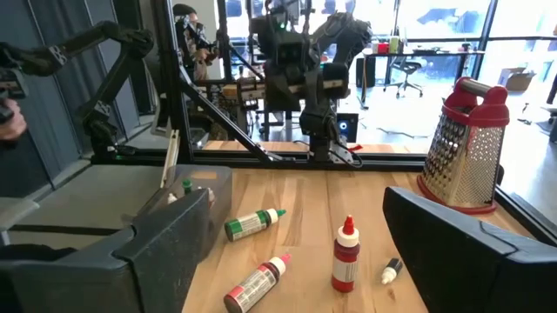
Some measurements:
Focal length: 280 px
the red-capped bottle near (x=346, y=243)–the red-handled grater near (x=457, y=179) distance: 0.317 m
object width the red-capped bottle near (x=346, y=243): 0.030 m
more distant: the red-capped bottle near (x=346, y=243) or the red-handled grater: the red-handled grater
